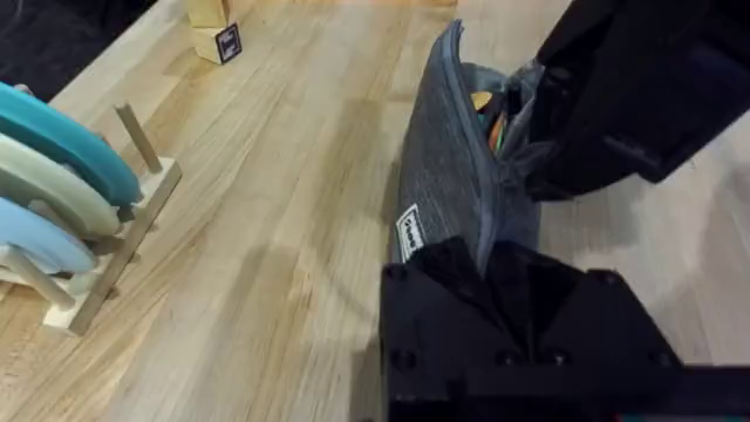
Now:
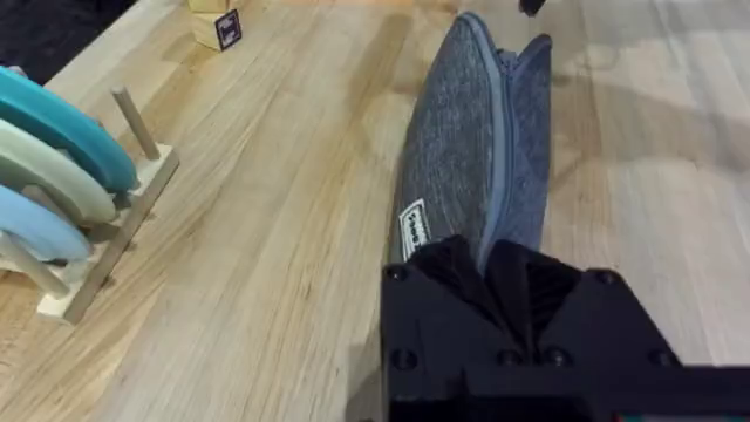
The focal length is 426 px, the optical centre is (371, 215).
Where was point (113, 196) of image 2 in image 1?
[116, 209]
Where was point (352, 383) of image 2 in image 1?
[353, 390]
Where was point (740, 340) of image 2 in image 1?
[741, 340]
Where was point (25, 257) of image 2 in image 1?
[30, 270]
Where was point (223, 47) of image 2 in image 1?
[223, 61]
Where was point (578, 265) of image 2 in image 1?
[578, 266]
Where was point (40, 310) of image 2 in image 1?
[46, 322]
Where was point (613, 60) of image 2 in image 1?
hidden
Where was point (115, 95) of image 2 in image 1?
[118, 110]
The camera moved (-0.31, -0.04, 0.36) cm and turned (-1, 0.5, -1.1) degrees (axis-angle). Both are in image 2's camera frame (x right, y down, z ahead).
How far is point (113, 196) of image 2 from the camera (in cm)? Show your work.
Match in image 1: (116, 209)
Lens distortion: small
Without the rotation = (116, 209) rotated by (1, -0.5, 1.1) degrees = (111, 197)
Parallax in x = 111 - 113 = -2 px, too small to triangulate
Depth ≈ 25.5 cm
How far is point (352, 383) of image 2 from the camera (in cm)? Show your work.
Match in image 1: (353, 390)
Lens distortion: small
Without the rotation = (353, 390) rotated by (1, -0.5, 1.1) degrees = (346, 381)
Parallax in x = 346 - 352 = -6 px, too small to triangulate
Depth ≈ 22.5 cm
